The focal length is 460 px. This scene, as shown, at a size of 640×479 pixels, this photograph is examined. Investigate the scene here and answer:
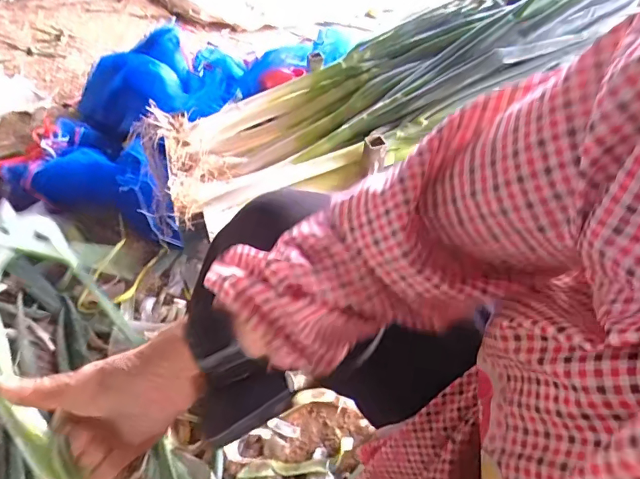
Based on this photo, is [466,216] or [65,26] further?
[65,26]

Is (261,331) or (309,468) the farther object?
(309,468)

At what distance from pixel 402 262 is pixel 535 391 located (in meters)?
0.110

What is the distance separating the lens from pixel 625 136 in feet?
0.718

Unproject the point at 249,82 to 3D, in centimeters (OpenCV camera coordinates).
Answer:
(-17.0, -38.2, 110.0)

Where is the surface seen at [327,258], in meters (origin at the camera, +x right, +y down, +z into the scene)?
(0.006, 0.014, 0.340)

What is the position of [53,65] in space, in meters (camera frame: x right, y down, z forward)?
(-0.934, -0.609, 1.584)

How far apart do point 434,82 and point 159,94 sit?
670 millimetres

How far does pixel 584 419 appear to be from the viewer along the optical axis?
247 mm

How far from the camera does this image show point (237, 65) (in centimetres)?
111.6

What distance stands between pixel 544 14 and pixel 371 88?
11.81 inches

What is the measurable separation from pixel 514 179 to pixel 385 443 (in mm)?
324

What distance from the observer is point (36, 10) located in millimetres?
1893

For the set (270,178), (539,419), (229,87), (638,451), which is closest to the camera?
(638,451)

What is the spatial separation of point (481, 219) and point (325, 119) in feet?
1.676

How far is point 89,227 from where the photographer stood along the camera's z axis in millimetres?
1074

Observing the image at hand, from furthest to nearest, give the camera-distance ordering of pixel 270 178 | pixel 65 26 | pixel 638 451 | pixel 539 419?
pixel 65 26 > pixel 270 178 > pixel 539 419 > pixel 638 451

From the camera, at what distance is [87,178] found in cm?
101.1

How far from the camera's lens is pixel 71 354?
2.735 ft

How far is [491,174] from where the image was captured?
287mm

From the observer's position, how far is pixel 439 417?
441mm

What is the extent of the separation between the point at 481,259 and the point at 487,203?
0.058m

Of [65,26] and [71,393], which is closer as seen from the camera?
[71,393]
